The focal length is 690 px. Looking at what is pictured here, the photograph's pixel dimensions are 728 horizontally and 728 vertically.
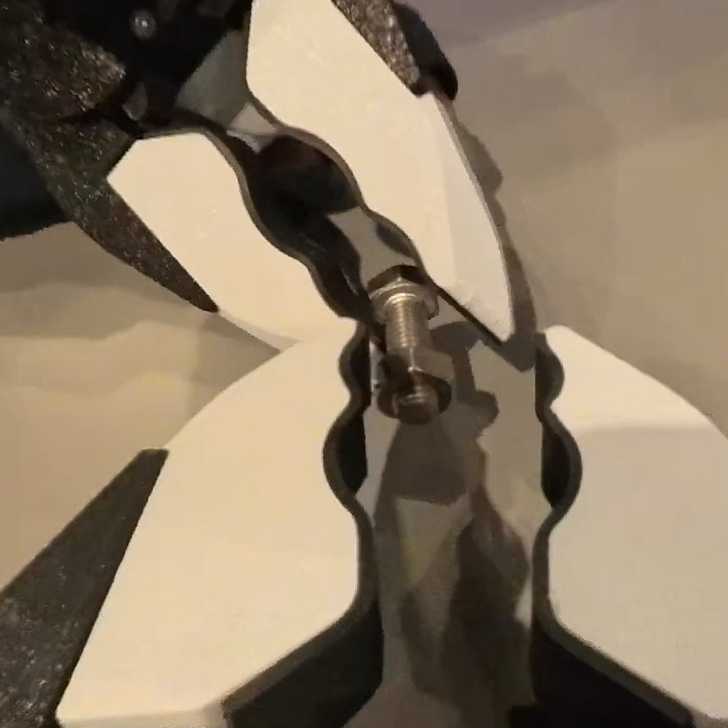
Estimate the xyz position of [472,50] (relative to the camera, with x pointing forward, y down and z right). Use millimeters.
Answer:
(279, -125, 47)

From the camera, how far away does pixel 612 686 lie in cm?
6.2

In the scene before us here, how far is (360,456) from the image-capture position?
10.8cm

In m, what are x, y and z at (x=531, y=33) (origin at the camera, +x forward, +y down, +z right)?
(0.275, -0.132, 0.071)

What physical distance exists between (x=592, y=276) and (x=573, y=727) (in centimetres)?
15.2

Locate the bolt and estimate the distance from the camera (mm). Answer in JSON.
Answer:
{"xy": [398, 317], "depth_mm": 157}

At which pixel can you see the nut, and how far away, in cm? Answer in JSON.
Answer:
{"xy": [418, 390], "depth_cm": 14.8}

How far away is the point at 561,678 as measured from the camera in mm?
69

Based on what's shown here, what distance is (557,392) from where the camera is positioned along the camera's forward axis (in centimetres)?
10.3

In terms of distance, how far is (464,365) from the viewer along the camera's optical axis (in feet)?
0.637

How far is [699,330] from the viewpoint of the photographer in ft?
0.588

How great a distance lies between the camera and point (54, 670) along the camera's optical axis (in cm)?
6.9

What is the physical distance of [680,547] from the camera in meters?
0.073
